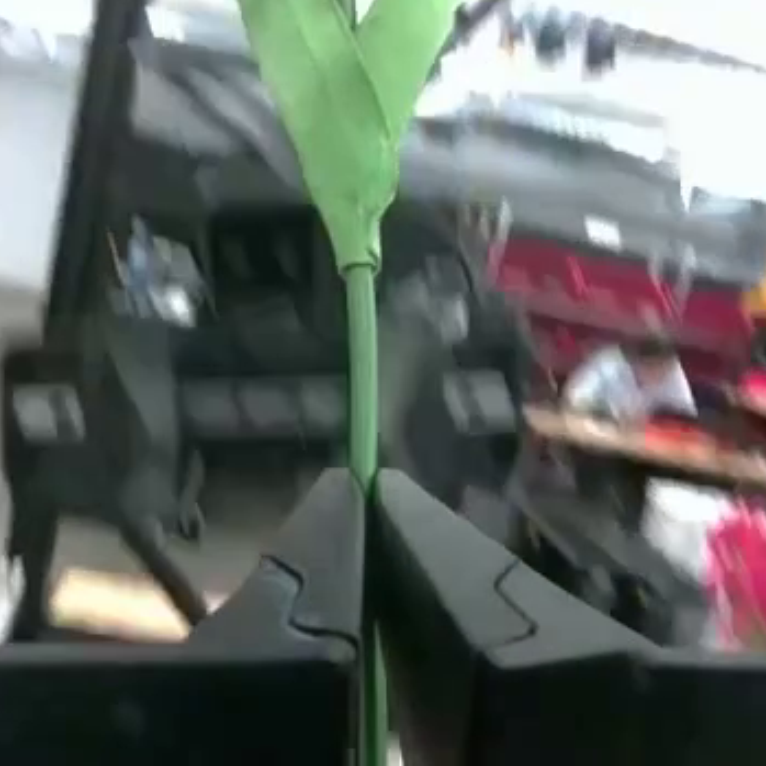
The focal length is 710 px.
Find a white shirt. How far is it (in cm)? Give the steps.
Pixel: (604, 385)
Opposite edges: (574, 373), (692, 399)
Span in the image = √((692 − 574)² + (399 − 373)²) = 121 px
True span ≈ 54.6 cm
Depth = focal length × true span ÷ span in the image = 710 × 54.6 ÷ 121 = 320.4 cm
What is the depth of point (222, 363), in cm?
24.4
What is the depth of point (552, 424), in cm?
313.5
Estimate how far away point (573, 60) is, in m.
4.281
